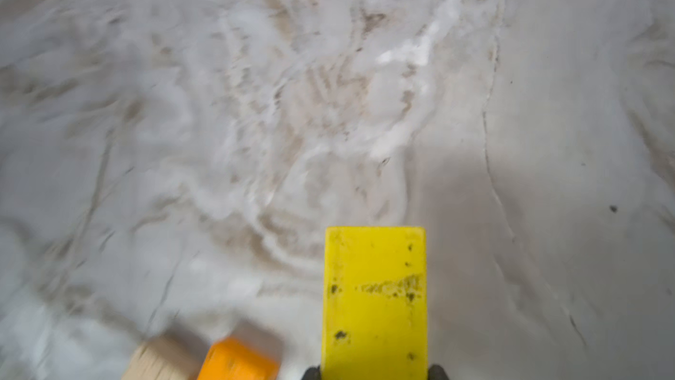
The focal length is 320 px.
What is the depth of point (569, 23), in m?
0.15
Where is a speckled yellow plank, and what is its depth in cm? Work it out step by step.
Position in the image: (373, 342)
Opposite edges: (322, 358), (426, 359)
Apparent size = √((426 - 322)² + (359 - 358)²) = 104 px
Actual size ≈ 2.7 cm
Depth = focal length · actual size / apparent size = 320 · 2.7 / 104 = 8.3 cm
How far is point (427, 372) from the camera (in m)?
0.09
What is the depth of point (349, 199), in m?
0.15
